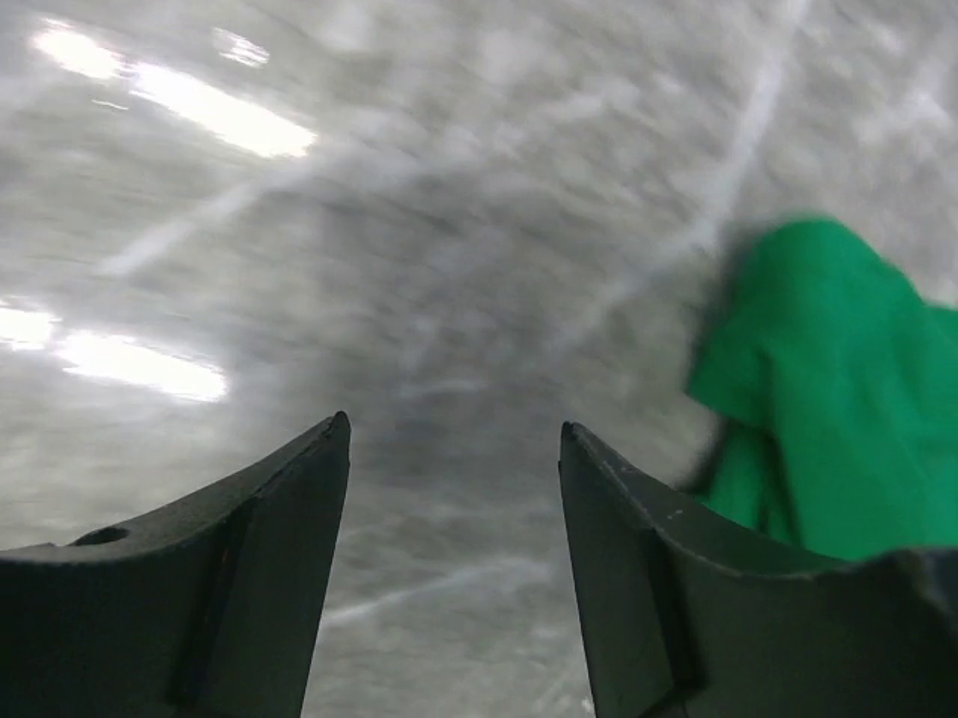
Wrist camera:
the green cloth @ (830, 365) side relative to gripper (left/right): right
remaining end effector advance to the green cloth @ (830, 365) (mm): 22
